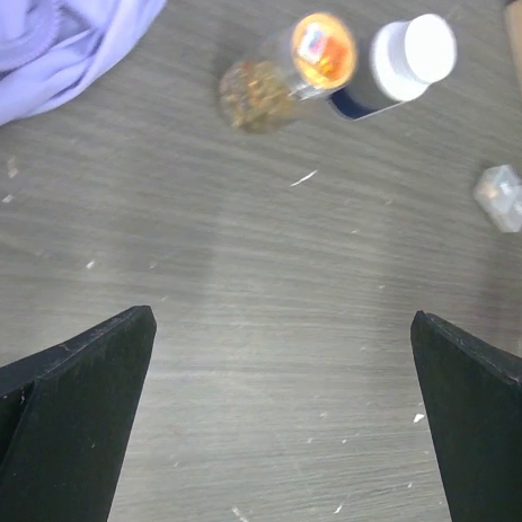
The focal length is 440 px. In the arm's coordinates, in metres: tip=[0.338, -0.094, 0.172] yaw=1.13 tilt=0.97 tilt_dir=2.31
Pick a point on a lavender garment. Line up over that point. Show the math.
Lavender garment: pixel (8, 56)
Where the gripper would land: (166, 290)
Offset right in the image ≈ -0.086 m
Offset up in the image ≈ 0.122 m
Image right, in the arm's axes = (cos(yaw), sin(yaw)) = (cos(1.13), sin(1.13)) = (0.427, 0.904)
Image up, in the arm's axes = (-sin(yaw), cos(yaw)) = (-0.904, 0.427)
Move = offset right · image right + offset up · image up = -0.086 · (0.427, 0.904) + 0.122 · (-0.904, 0.427) = (-0.147, -0.026) m
Goal = tip + move = (0.338, -0.094) + (-0.147, -0.026) = (0.191, -0.120) m
Length of the move = √((-0.147)² + (-0.026)²) = 0.149 m
Lined up to begin with (within 0.02 m)? 0.149 ≥ 0.02, so no
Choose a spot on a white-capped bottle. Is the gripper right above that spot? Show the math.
White-capped bottle: pixel (408, 56)
Where the gripper would land: (166, 290)
Offset right in the image ≈ 0.119 m
Offset up in the image ≈ 0.142 m
Image right, in the arm's axes = (cos(yaw), sin(yaw)) = (cos(1.13), sin(1.13)) = (0.427, 0.904)
Image up, in the arm's axes = (-sin(yaw), cos(yaw)) = (-0.904, 0.427)
Move = offset right · image right + offset up · image up = 0.119 · (0.427, 0.904) + 0.142 · (-0.904, 0.427) = (-0.078, 0.168) m
Goal = tip + move = (0.338, -0.094) + (-0.078, 0.168) = (0.260, 0.074) m
Length of the move = √((-0.078)² + 0.168²) = 0.185 m
Lined up (within 0.02 m)? 0.185 ≥ 0.02, so no
